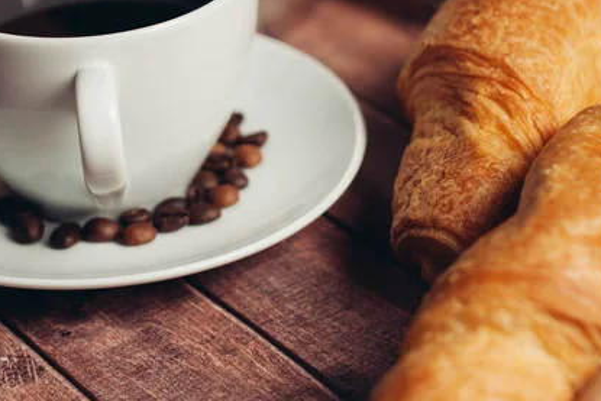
Guess how far the white coffee cup seen at (103, 80) is from the lens. I need it in m. Answer in a sentence. -> That's 0.401 m.
Let me know whether the coffee bean pile seen at (142, 220) is farther from the camera than 0.87 m. Return a boolean. -> False
If I drew a straight line from the white coffee cup seen at (103, 80) to the cup handle seen at (100, 135), how long would it be? I need it in m. Tell me briefly. -> About 0.015 m apart.
What's the camera depth reading for the cup handle seen at (100, 135)? I need it in m. Tell me briefly. -> Around 0.396 m.
What's the as-the-crow-flies distance from the coffee bean pile seen at (142, 220) to the spot at pixel (540, 35)? I need it in m. Tell me briefly. -> Close to 0.122 m.
Is the separation between the spot at pixel (41, 233) and the camera under 0.2 m? Return a boolean. -> False
